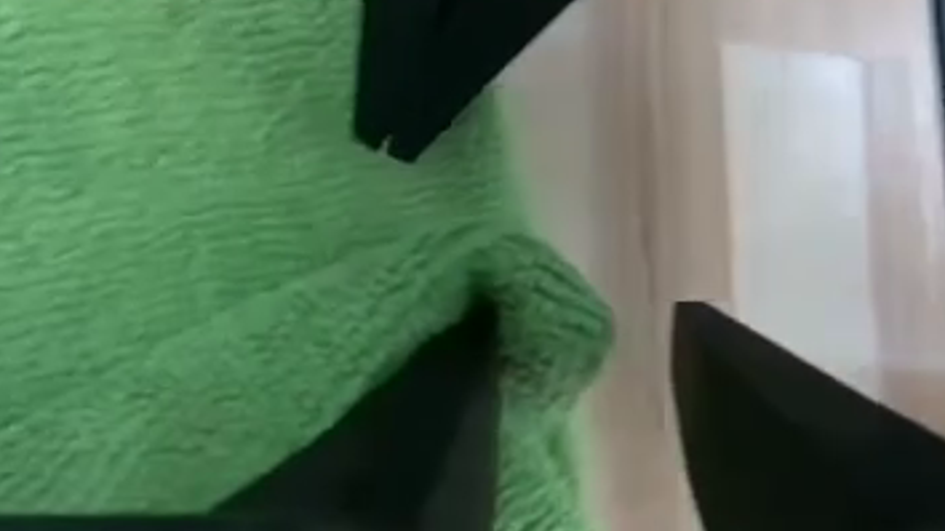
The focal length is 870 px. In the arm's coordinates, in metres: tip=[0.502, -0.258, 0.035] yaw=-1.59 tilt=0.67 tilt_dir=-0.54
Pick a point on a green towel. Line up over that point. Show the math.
Green towel: pixel (46, 268)
Spot straight below the gripper: (557, 345)
Error right in the image ≈ -0.063 m
Error up in the image ≈ 0.009 m
Image right, in the arm's axes = (cos(yaw), sin(yaw)) = (cos(-1.59), sin(-1.59)) = (-0.019, -1.000)
Image up, in the arm's axes = (-sin(yaw), cos(yaw)) = (1.000, -0.019)
Move = error right * image right + error up * image up = -0.063 * (-0.019, -1.000) + 0.009 * (1.000, -0.019) = (0.010, 0.063) m
Goal = tip + move = (0.502, -0.258) + (0.010, 0.063) = (0.512, -0.195) m
Distance to move = sqrt(0.010^2 + 0.063^2) = 0.064 m
Lined up to begin with (within 0.02 m)? 0.064 >= 0.02, so no
